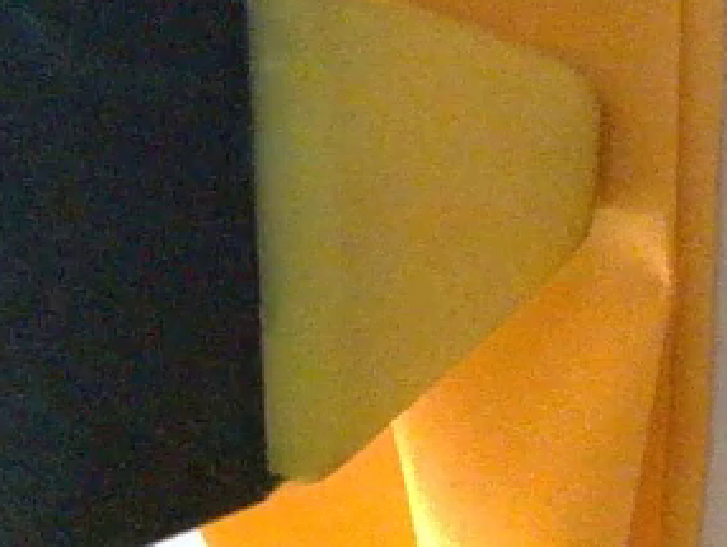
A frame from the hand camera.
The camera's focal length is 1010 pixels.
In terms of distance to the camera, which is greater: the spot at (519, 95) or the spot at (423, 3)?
spot at (423, 3)
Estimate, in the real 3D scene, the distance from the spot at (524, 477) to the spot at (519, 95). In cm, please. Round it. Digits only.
4
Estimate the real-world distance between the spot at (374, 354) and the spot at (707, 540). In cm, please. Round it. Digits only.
4
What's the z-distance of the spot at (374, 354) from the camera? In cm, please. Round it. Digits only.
7
